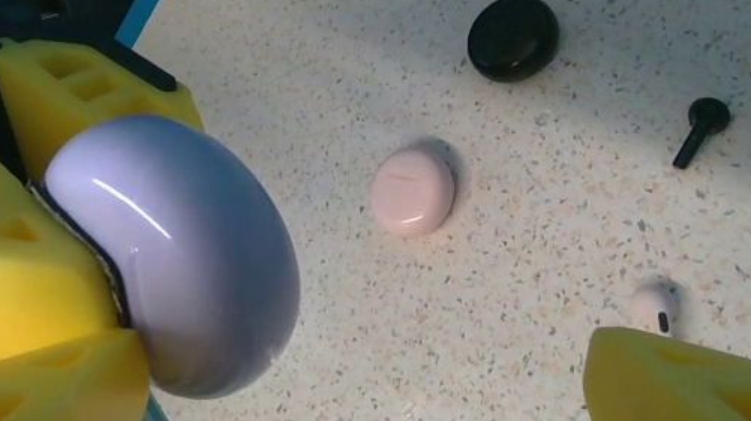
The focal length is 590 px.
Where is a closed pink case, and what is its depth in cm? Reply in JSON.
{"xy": [414, 191], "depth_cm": 31.0}
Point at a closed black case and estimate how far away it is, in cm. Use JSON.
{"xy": [513, 38], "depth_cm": 30.5}
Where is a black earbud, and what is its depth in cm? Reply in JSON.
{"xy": [699, 129], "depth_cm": 24.3}
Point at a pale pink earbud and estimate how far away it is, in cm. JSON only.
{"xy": [655, 304], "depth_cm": 23.4}
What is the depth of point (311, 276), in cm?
35.8
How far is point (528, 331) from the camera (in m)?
0.268
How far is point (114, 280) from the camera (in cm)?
8.8
